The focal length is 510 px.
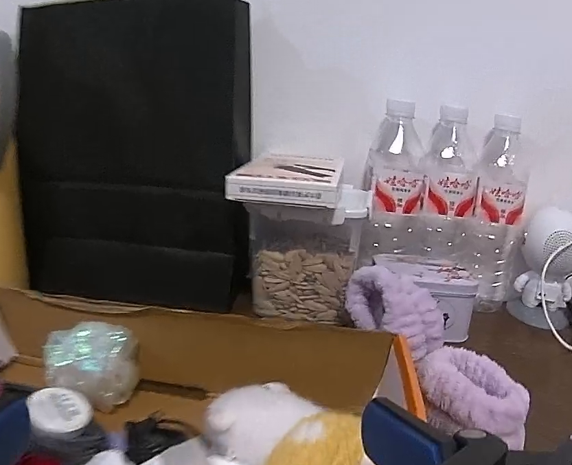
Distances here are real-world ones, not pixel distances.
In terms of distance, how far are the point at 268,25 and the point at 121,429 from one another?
46.3 centimetres

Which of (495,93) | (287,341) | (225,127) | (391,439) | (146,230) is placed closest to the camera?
(391,439)

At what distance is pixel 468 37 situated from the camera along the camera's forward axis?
1.803 feet

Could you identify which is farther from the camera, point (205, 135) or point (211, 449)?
point (205, 135)

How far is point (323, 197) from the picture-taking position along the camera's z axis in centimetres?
44.7

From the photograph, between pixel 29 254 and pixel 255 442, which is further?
pixel 29 254

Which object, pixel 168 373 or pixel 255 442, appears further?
pixel 168 373

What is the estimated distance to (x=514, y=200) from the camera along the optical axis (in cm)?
54.3

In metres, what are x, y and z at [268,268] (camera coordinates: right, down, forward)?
(-0.017, 0.035, 0.506)

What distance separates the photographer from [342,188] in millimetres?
527

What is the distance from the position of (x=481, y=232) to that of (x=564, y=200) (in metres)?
0.144

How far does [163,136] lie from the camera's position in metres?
0.497

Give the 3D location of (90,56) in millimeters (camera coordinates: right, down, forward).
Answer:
(-199, -191, 491)

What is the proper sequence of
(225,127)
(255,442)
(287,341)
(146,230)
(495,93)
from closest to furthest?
(255,442)
(287,341)
(225,127)
(146,230)
(495,93)

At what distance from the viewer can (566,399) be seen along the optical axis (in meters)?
0.404

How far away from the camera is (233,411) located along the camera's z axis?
0.287 meters

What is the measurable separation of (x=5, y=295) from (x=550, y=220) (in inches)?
22.58

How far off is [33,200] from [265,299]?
0.285 metres

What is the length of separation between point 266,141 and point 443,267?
0.821 ft

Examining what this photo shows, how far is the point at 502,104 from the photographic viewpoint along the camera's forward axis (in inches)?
22.28

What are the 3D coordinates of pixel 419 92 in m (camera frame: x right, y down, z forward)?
(0.160, -0.165, 0.573)

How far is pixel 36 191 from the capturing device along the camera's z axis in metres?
0.525

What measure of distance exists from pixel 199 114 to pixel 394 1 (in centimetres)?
27.3
